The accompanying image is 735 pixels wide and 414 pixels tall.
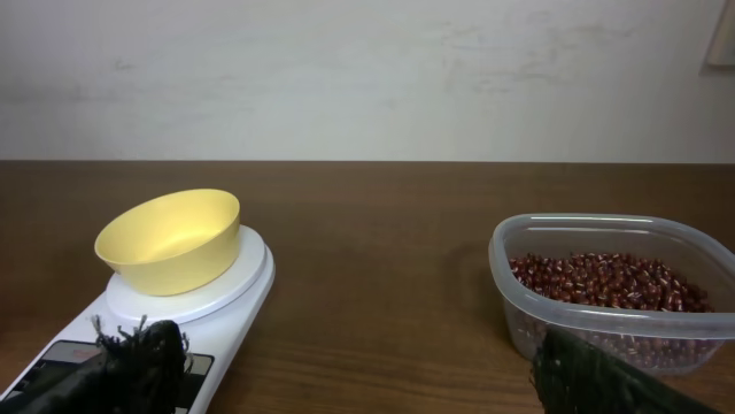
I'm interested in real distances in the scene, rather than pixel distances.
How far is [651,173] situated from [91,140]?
37.69 inches

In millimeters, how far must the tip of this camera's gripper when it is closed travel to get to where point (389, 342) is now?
224

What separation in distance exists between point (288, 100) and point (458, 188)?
30.5 centimetres

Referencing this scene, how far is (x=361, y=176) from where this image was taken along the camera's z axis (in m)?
0.59

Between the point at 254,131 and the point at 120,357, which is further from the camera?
the point at 254,131

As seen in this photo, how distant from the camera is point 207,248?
0.30m

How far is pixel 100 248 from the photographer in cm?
30.1

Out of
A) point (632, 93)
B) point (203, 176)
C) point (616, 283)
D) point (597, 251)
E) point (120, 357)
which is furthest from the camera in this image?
point (203, 176)

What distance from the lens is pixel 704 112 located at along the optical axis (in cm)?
51.4

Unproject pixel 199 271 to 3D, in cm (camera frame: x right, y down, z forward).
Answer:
(-13.5, 5.4, 30.5)

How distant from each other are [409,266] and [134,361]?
1.074 feet

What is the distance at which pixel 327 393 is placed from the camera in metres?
0.27

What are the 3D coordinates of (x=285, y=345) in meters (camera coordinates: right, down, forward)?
(-0.065, 0.115, 0.308)

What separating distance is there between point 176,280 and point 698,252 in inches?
15.80

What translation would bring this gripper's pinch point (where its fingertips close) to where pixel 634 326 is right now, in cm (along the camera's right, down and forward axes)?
(15.7, 3.5, 12.0)

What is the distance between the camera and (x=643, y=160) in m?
0.56

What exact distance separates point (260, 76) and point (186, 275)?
0.40 m

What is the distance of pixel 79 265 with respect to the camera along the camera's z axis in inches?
16.82

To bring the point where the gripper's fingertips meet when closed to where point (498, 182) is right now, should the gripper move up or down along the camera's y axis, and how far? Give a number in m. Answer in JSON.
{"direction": "up", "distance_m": 0.069}

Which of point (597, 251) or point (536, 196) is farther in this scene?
point (536, 196)

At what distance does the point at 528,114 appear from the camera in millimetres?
555

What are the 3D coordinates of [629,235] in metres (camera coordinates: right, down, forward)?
(0.219, 0.024, 0.305)

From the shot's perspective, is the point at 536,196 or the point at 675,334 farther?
the point at 536,196

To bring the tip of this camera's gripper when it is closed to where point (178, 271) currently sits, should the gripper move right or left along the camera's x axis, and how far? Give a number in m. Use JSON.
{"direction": "left", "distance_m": 0.147}

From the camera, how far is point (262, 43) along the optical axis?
1.865 feet

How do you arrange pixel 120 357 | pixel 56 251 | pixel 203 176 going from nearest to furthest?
pixel 120 357 < pixel 56 251 < pixel 203 176

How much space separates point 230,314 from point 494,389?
8.38 inches
